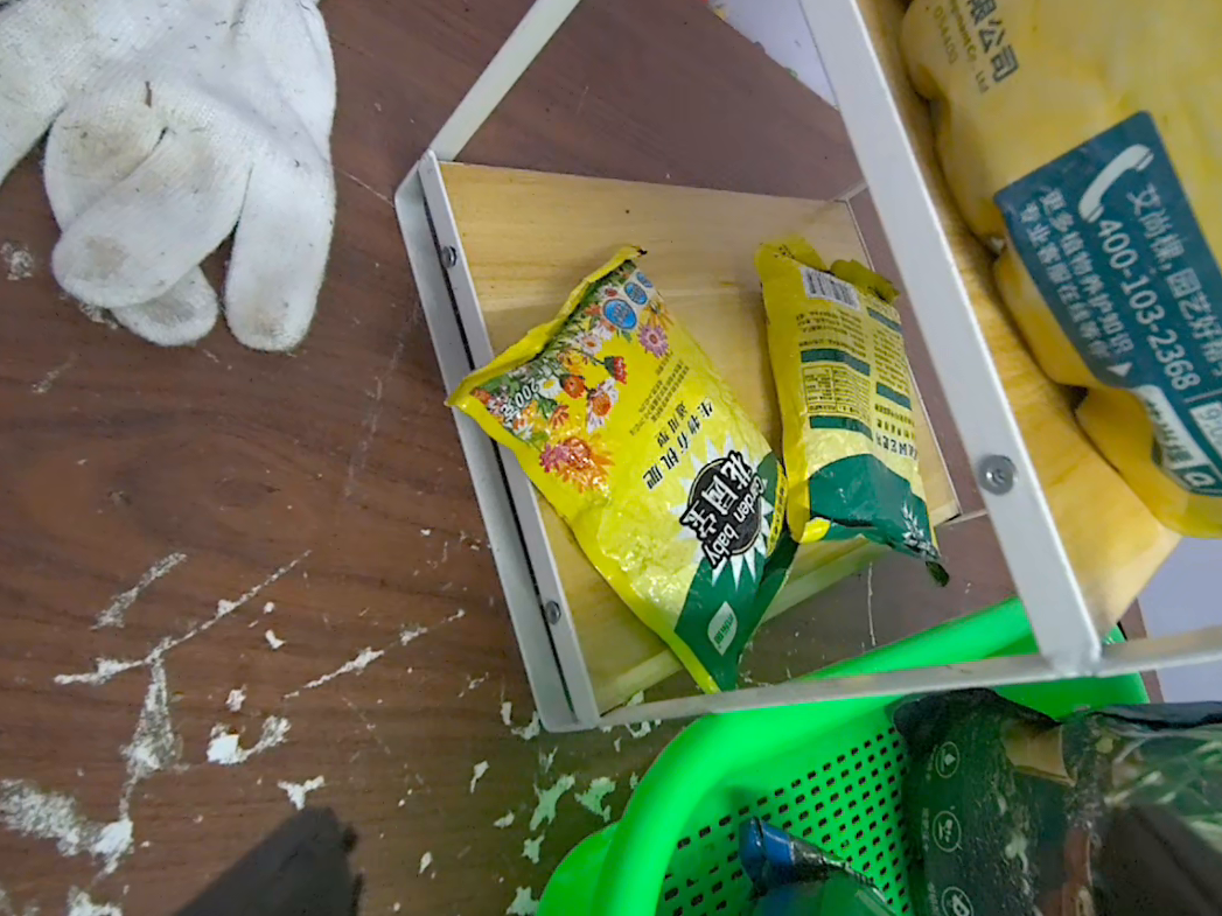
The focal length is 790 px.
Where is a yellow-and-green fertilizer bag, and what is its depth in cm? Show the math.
Location: (647, 458)
Edge pixels: (541, 324), (776, 590)
Size in pixels = √((776 - 541)² + (590 - 324)²) = 355 px
True size ≈ 13.6 cm
Distance from the camera = focal length × true size / size in pixels = 790 × 13.6 / 355 = 30.3 cm
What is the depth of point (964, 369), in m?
0.158
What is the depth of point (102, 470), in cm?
22.1
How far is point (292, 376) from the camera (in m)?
0.265
